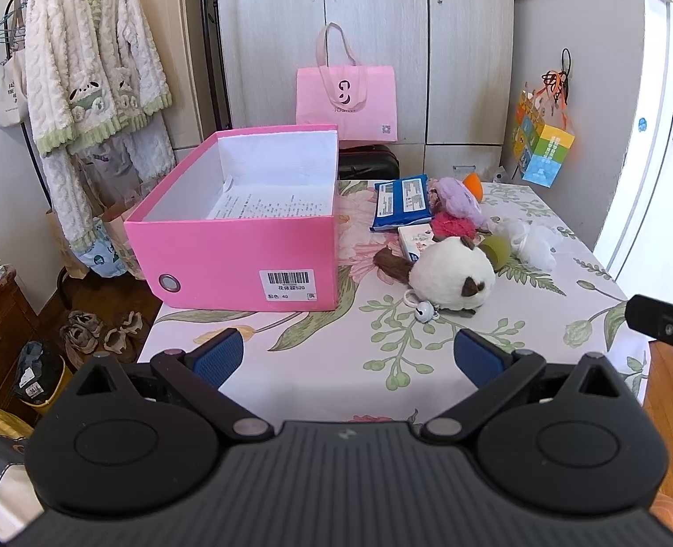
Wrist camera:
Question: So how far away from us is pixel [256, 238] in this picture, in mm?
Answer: 269 mm.

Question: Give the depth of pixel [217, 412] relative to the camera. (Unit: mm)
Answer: 65 mm.

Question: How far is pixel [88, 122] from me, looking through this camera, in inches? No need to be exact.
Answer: 27 in.

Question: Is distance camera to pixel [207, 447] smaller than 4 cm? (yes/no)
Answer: No.

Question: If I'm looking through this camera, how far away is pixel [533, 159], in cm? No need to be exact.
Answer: 77 cm.

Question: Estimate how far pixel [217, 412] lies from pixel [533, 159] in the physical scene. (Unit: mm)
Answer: 981 mm.

